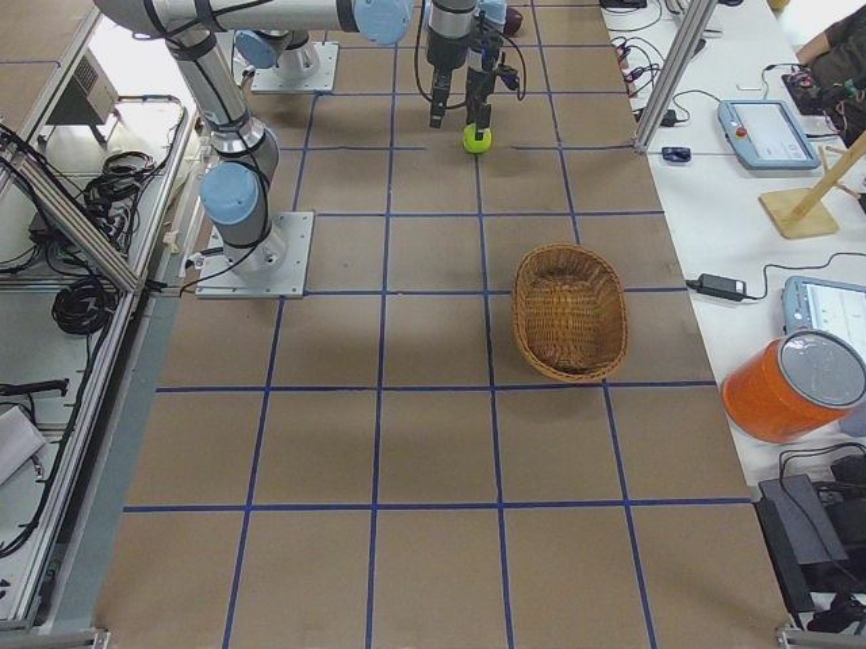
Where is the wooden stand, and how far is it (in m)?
(801, 212), 1.365 m
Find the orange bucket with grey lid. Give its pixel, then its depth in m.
(789, 386), 0.924 m
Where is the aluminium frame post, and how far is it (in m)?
(690, 30), 1.105 m
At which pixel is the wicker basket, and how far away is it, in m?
(570, 308), 1.136 m
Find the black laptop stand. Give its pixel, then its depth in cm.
(813, 533), 90.3 cm
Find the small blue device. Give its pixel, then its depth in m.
(671, 153), 1.491 m
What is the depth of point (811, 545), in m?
0.901
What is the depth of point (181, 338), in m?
1.123
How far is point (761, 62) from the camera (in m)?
1.737
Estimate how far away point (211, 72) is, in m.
0.922
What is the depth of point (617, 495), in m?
0.954
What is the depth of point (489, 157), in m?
1.402
